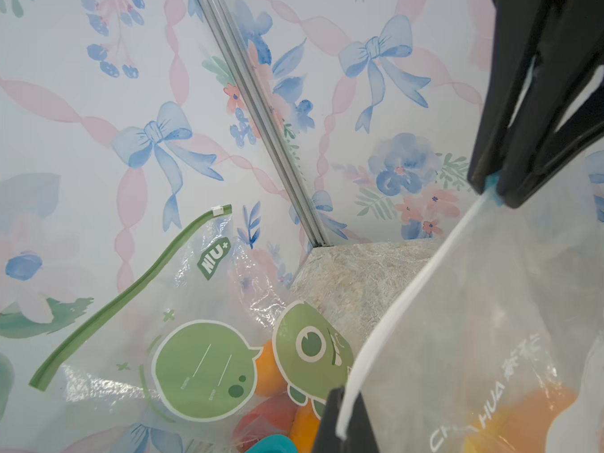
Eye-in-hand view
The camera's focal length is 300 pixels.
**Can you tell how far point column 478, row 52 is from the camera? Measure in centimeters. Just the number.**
46.4

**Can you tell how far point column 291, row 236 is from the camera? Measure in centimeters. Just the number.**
78.1

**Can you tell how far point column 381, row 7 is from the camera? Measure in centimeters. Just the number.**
50.0

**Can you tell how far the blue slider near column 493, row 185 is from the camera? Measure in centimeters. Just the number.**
10.5

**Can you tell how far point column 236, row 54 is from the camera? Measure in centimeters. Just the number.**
65.4

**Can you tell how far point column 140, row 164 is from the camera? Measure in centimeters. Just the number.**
51.0

